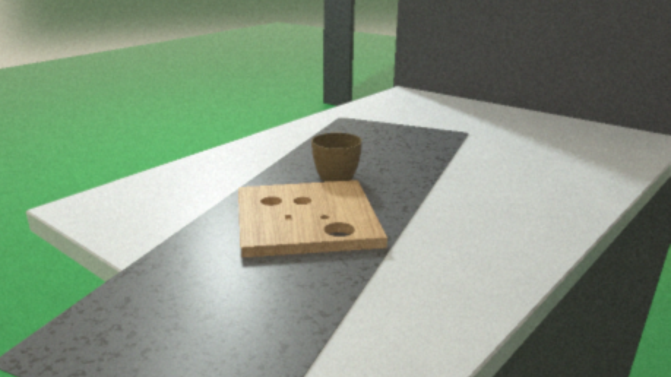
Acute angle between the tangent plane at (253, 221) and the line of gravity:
90 deg
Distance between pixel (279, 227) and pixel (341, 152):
0.150 m
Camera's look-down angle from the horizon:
24 deg
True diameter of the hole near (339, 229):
0.032 m
